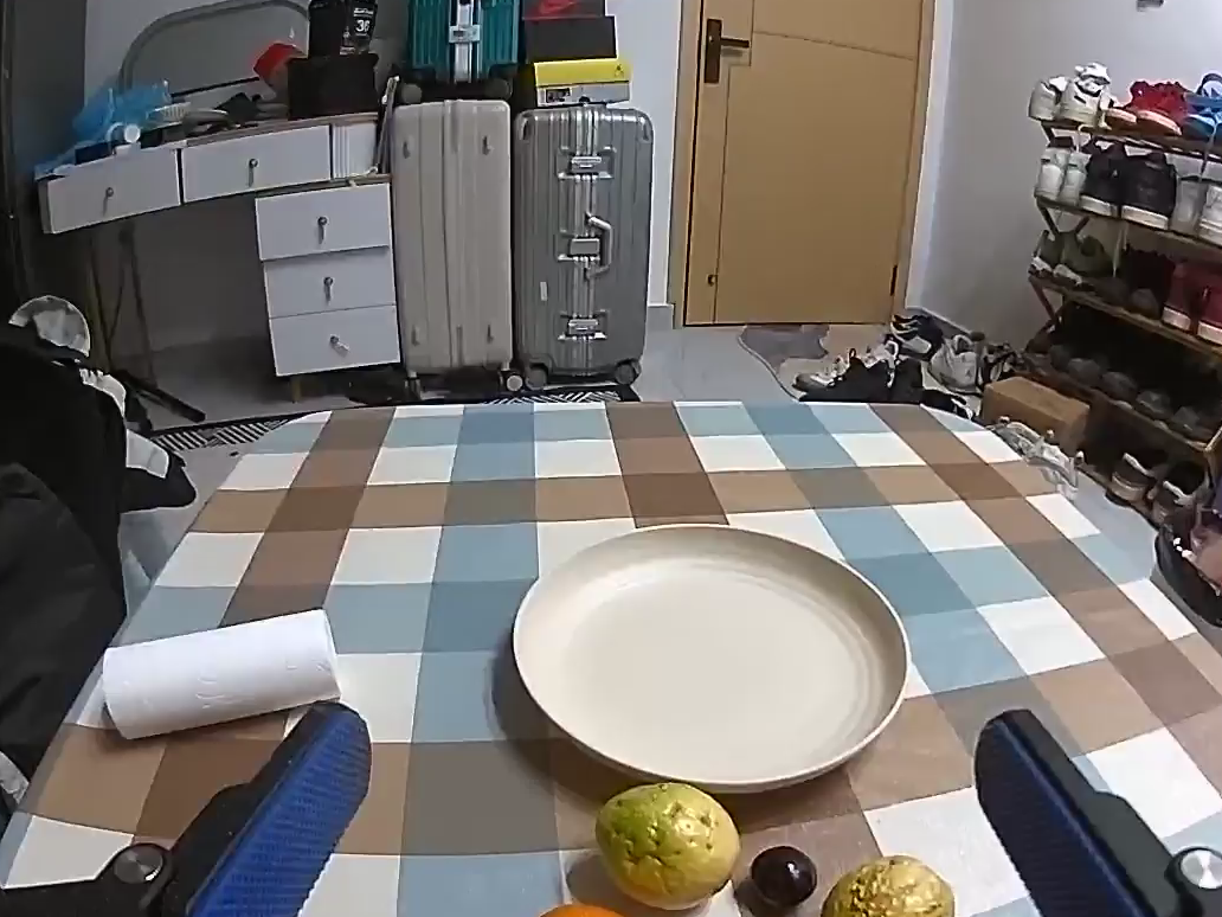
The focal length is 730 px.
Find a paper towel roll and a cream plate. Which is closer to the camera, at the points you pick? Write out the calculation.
Paper towel roll: at (278, 662), depth: about 34.8 cm
Cream plate: at (713, 656), depth: about 42.6 cm
Depths: 34.8 < 42.6
Closer: paper towel roll
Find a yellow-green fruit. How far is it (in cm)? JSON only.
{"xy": [891, 908], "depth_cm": 23.8}
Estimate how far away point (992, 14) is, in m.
2.153
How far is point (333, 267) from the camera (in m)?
1.813
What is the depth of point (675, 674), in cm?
41.2
